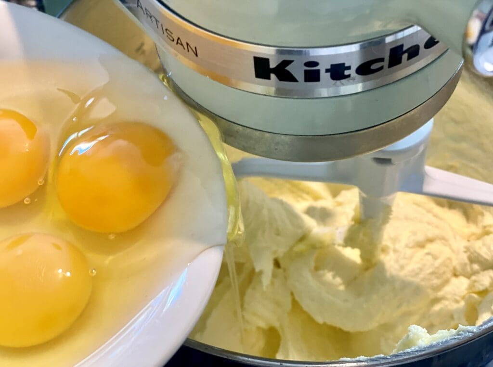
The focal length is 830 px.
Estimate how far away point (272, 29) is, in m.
0.23
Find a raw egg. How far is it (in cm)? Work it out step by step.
Location: (116, 176)
Edges: (63, 207), (172, 143)
Span in pixels = √((172 − 63)² + (207 − 143)²) = 126 px
Real span ≈ 4.1 cm
Depth = focal length × real span ÷ span in pixels = 830 × 4.1 ÷ 126 = 27.0 cm
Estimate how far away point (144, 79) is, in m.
0.28
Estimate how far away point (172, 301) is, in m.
0.24
